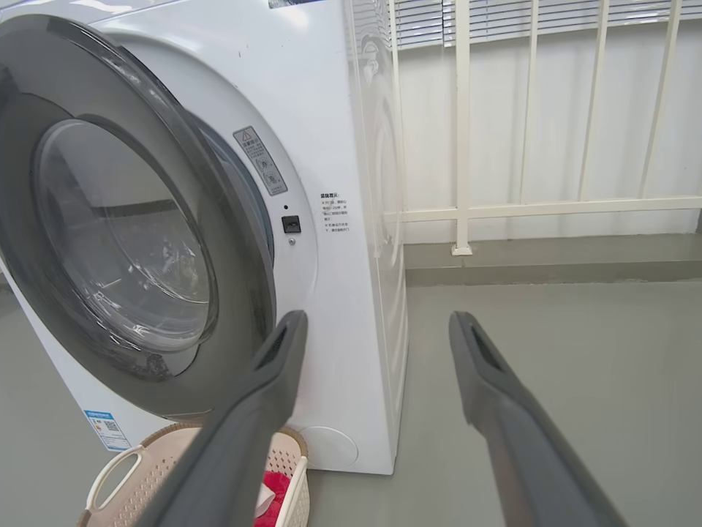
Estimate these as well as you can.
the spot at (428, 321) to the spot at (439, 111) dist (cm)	76
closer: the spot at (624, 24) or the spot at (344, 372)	spot at (344, 372)
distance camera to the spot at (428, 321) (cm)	110
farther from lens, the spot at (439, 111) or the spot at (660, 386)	spot at (439, 111)
